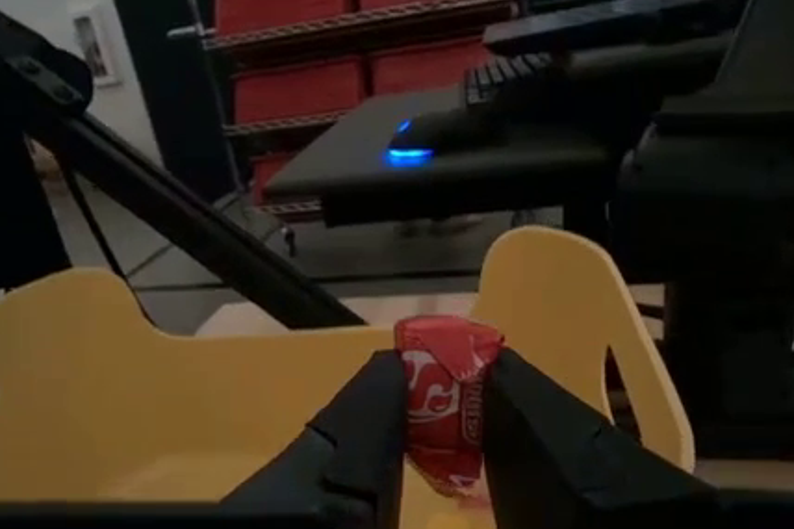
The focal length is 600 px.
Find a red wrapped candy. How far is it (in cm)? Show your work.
Location: (442, 396)
Edge pixels: (425, 477), (452, 316)
Apparent span = √((452 − 425)² + (477 − 316)²) = 163 px
Actual span ≈ 2.7 cm
Distance = focal length × actual span ÷ apparent span = 600 × 2.7 ÷ 163 = 9.9 cm
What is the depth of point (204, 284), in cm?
248.7
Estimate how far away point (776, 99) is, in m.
0.231
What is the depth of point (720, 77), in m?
0.265
